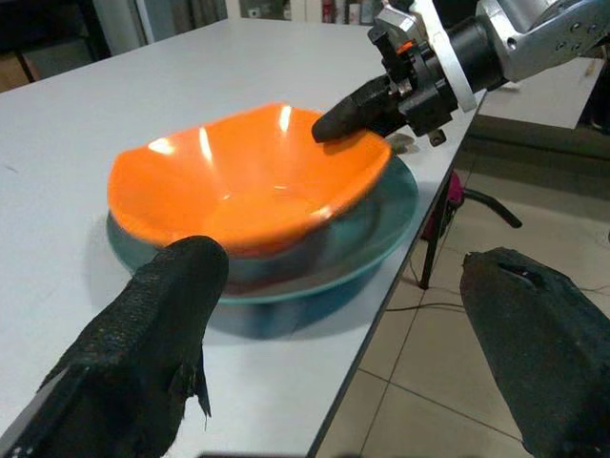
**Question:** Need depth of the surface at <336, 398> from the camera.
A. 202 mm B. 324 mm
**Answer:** A

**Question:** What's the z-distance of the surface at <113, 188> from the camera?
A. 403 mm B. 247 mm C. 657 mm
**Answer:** B

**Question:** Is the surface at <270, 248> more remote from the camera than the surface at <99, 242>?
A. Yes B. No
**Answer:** B

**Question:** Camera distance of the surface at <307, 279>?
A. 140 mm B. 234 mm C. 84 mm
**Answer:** B

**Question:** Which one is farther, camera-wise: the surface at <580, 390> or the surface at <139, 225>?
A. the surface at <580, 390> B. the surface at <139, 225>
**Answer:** B

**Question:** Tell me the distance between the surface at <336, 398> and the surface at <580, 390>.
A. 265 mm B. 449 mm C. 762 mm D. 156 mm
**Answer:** D

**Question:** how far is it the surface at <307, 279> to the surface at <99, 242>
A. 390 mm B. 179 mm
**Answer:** B

